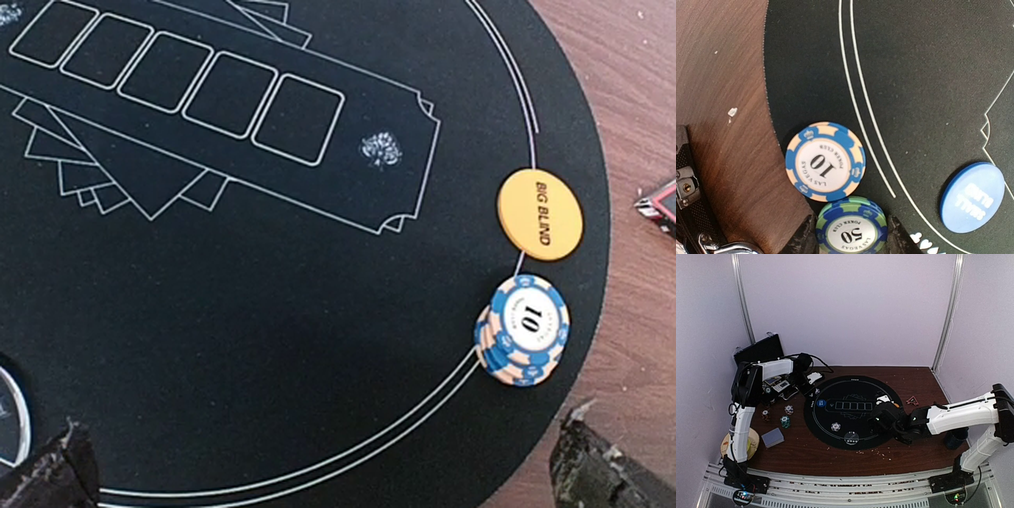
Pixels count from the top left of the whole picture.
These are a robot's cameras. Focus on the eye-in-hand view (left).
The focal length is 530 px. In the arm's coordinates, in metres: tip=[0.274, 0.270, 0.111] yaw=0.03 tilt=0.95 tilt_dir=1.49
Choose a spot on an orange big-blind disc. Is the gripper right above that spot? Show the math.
Orange big-blind disc: at (539, 214)
Spot straight below the gripper: (284, 463)
Gap right in the picture ≈ 0.123 m
Gap up in the picture ≈ 0.109 m
Picture right, in the arm's axes = (cos(yaw), sin(yaw)) = (cos(0.03), sin(0.03)) = (1.000, 0.030)
Picture up, in the arm's axes = (-sin(yaw), cos(yaw)) = (-0.030, 1.000)
Move = gap right × picture right + gap up × picture up = 0.123 × (1.000, 0.030) + 0.109 × (-0.030, 1.000) = (0.120, 0.113) m
Target = tip + move = (0.274, 0.270) + (0.120, 0.113) = (0.394, 0.383) m
Length of the move = √(0.120² + 0.113²) = 0.165 m
Lined up (within 0.02 m)? 0.165 ≥ 0.02, so no
